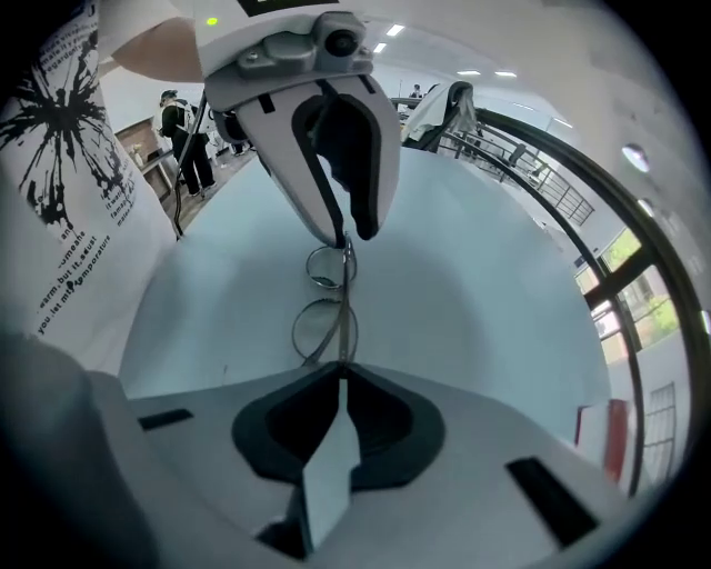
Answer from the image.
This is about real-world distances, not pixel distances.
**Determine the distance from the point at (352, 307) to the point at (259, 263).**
About 119 millimetres.

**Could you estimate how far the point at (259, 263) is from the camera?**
About 183 millimetres.

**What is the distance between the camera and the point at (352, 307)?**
About 159 millimetres.

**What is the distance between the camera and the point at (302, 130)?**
About 72 millimetres.

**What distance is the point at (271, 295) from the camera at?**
About 161 millimetres.

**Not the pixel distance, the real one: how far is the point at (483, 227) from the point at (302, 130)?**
About 332 millimetres.

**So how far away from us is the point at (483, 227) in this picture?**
About 254 millimetres.

